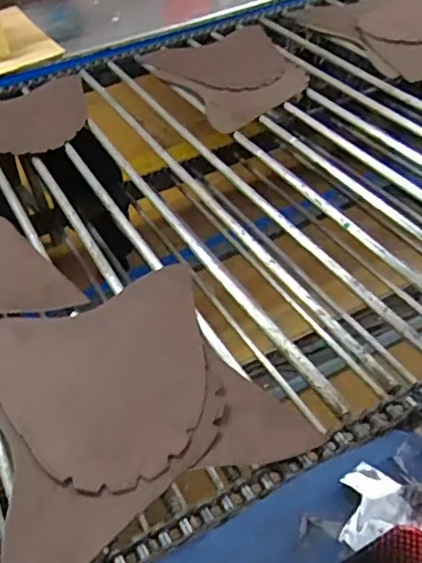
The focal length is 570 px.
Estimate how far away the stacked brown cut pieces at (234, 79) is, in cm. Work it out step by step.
Endpoints: (141, 58), (308, 83)
Actual size ~ 29.8 cm
Size in pixels = sqrt((308 - 141)**2 + (83 - 58)**2) = 169 px
Depth = focal length * actual size / size in pixels = 570 * 29.8 / 169 = 100.5 cm
